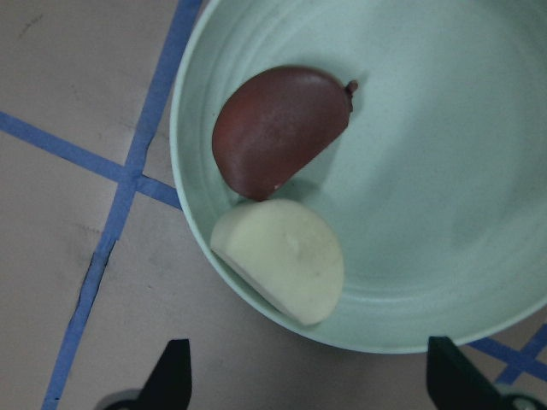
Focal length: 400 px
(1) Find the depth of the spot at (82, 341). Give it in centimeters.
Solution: 24.8 cm
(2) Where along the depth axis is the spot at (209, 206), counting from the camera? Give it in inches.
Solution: 7.4 in
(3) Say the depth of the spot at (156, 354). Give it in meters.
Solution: 0.246 m
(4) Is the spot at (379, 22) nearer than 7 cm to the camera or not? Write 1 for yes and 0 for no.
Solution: 0
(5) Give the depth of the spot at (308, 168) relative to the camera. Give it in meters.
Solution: 0.195 m
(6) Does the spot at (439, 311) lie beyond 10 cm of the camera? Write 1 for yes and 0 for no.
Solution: 1
